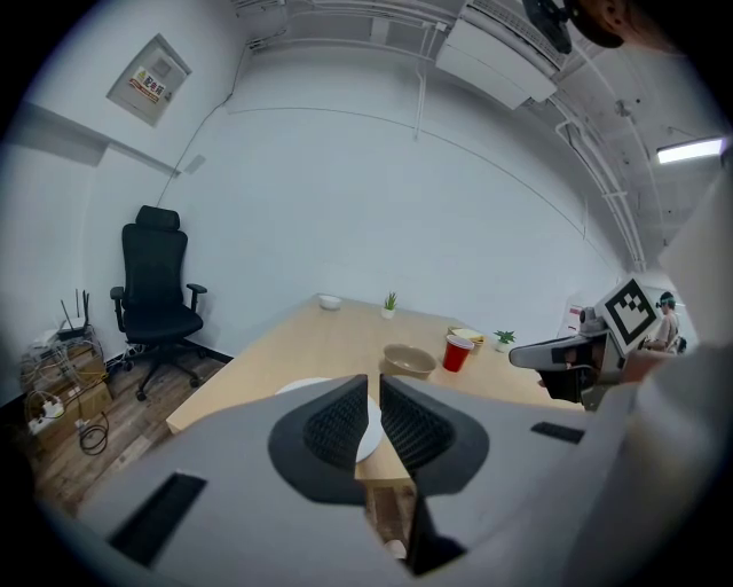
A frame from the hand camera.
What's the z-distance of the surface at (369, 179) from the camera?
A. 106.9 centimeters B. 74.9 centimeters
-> A. 106.9 centimeters
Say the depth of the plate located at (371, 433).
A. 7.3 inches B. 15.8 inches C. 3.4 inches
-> A. 7.3 inches
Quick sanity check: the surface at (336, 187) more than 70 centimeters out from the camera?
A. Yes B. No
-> A. Yes
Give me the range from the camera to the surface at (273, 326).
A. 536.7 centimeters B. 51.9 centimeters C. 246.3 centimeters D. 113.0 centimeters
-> D. 113.0 centimeters
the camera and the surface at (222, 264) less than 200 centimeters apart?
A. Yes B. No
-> A. Yes
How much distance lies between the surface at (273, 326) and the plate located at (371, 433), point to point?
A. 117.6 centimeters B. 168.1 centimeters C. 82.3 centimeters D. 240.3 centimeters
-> A. 117.6 centimeters
